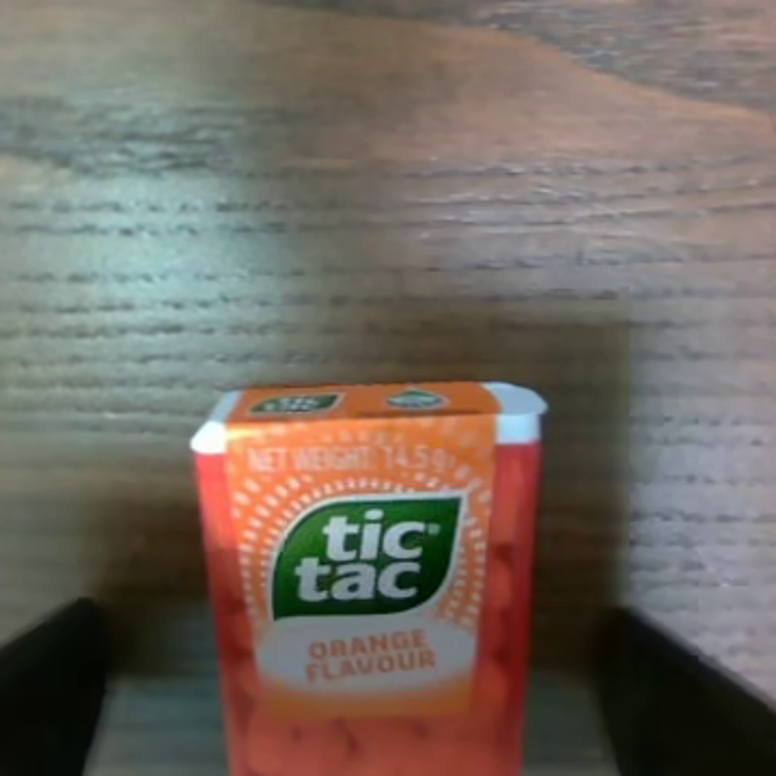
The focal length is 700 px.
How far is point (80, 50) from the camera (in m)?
0.080
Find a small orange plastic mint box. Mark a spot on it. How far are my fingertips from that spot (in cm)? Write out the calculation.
Where the fingertips would meet: at (340, 648), depth: about 9.6 cm
Small orange plastic mint box: at (369, 477), depth: about 7.6 cm
Forward = object depth - fingertip depth = 7.6 - 9.6 = -2.0 cm
Right of the fingertips: about 0.3 cm
Down from the fingertips: about -2.6 cm
Straight-line distance = sqrt(forward^2 + right^2 + down^2) = sqrt((-2.0)^2 + 0.3^2 + (-2.6)^2) = 3.3 cm
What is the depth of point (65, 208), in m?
0.084
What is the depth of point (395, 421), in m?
0.075
